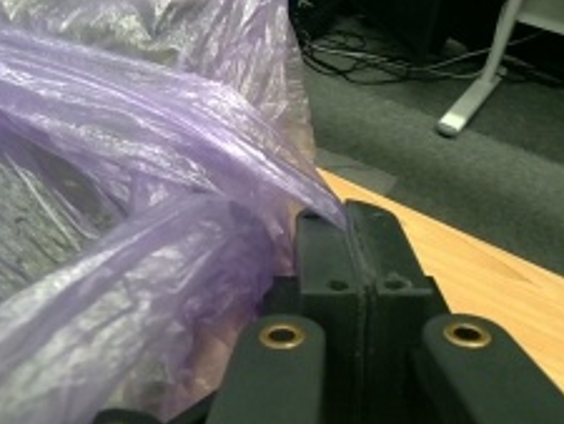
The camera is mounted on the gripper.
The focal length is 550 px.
> 5 centimetres: is point x=359, y=229 farther than that from the camera? Return a boolean.
True
> Point x=71, y=164 is it farther from camera than point x=392, y=176? Return a boolean.
False
> Checking: how far is point x=244, y=367 from my camera right now? No need to be exact. Spell it out.
Six centimetres
> Depth estimate for point x=119, y=161, please. No need to be exact. Spell it out.
Thirteen centimetres
> Report the depth value at point x=540, y=134. No need to be exact. Spell it out.
One hundred sixty-six centimetres
> How far into the scene is point x=201, y=179, counting from the camera? No need to be exact. Spell it out.
Twelve centimetres
> Kindly provide the distance between point x=71, y=164 and point x=392, y=176. No need to be exact. Spell it out.
One hundred thirty-eight centimetres
> Distance, point x=540, y=134 to point x=201, y=179? No need to be exact. Spell it out.
One hundred seventy-six centimetres
